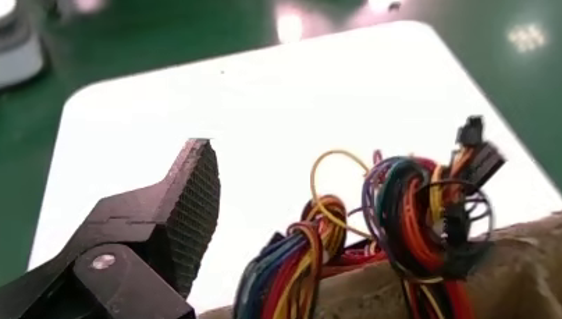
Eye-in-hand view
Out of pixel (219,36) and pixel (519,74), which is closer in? pixel (519,74)
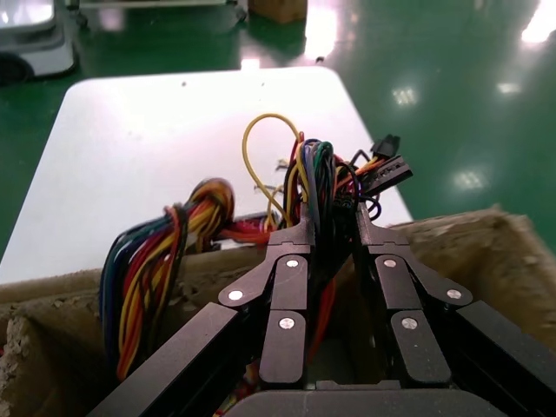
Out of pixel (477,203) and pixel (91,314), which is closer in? pixel (91,314)
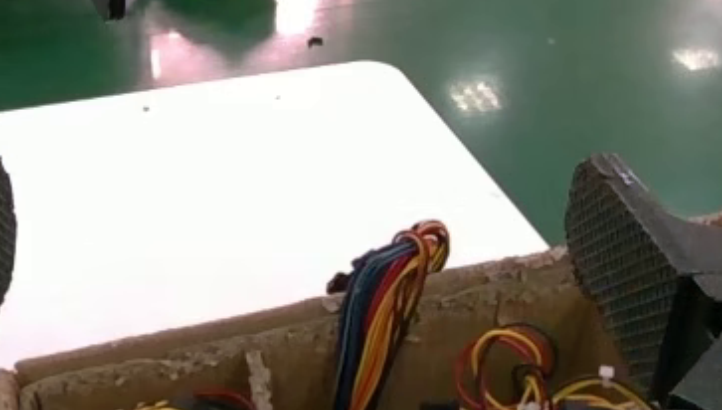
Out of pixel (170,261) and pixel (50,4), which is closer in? pixel (170,261)
